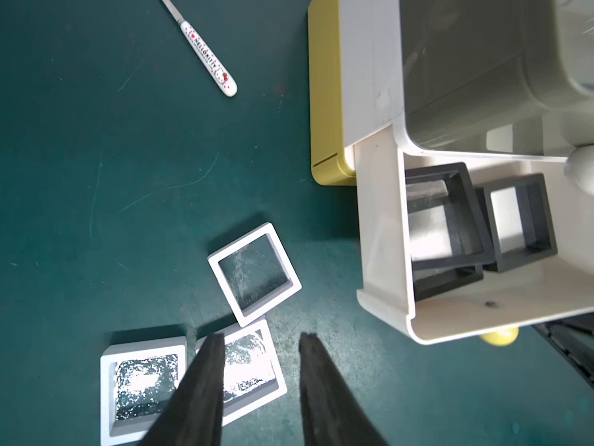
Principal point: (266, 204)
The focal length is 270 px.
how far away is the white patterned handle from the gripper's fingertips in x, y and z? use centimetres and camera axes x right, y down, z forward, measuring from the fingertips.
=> (-4.3, -16.6, 17.1)
